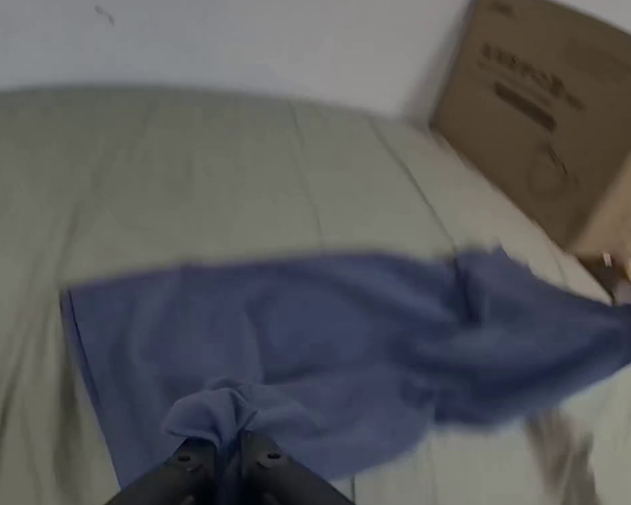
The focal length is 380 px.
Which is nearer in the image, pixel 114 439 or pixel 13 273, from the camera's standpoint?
pixel 114 439

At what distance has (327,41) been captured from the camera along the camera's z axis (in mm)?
866

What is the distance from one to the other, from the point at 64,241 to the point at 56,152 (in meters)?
0.202

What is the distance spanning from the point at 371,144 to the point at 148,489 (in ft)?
2.460

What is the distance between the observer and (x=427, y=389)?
0.987 feet

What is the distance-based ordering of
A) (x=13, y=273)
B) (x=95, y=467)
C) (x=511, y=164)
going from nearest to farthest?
(x=95, y=467) < (x=13, y=273) < (x=511, y=164)

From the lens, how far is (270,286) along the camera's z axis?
1.107ft

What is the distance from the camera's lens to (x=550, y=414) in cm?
34.5

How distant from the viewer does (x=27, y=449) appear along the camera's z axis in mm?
166

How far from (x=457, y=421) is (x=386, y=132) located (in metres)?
0.696

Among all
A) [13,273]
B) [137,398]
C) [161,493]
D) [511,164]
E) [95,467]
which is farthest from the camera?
[511,164]

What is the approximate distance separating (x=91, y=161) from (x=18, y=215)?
13.9cm

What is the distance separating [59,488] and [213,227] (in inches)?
11.39

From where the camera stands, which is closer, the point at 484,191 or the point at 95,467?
the point at 95,467

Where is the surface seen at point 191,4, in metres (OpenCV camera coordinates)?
(-0.235, -0.547, 0.691)

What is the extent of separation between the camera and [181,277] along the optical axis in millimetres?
312

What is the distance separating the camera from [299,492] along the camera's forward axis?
0.073m

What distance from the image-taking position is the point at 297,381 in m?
0.271

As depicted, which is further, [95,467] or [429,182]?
[429,182]

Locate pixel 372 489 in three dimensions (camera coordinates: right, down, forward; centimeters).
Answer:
(4.7, 16.1, 23.3)

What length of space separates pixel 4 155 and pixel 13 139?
0.172 feet

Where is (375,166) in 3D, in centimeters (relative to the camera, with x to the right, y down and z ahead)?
(10.9, -15.1, 66.5)

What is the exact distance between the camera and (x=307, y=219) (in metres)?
0.459
